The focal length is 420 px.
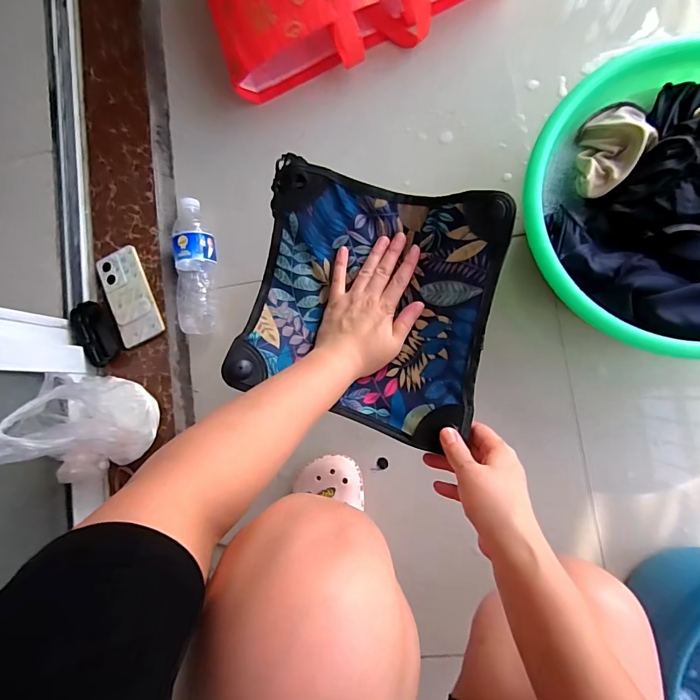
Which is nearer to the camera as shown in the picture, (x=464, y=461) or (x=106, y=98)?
(x=464, y=461)

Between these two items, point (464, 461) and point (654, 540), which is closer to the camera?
point (464, 461)

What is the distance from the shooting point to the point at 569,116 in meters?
0.514

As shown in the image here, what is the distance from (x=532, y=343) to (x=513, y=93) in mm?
394

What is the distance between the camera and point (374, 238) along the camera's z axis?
49.9 centimetres

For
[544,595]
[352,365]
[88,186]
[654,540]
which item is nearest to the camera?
[544,595]

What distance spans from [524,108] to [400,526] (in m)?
0.668

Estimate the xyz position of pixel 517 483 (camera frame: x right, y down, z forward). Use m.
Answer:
(0.144, 0.115, 0.359)

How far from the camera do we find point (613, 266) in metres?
0.495

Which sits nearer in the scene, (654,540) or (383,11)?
(654,540)

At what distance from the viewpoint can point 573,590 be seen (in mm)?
306

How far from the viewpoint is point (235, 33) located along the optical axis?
63.8 cm

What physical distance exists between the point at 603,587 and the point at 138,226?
809 mm

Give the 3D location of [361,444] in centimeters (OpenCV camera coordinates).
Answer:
(1.8, 14.8, 65.2)

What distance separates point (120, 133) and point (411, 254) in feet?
1.983

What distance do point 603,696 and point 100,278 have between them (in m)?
0.801

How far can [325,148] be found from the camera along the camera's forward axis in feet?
2.364

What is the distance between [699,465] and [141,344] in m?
0.850

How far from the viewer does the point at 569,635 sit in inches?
11.20

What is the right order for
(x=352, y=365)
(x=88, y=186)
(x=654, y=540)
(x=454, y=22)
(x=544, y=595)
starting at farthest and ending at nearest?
(x=88, y=186), (x=454, y=22), (x=654, y=540), (x=352, y=365), (x=544, y=595)

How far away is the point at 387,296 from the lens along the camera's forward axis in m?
0.482

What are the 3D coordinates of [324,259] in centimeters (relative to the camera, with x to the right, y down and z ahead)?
(-3.1, -10.8, 49.9)

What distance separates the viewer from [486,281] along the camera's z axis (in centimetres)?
43.6
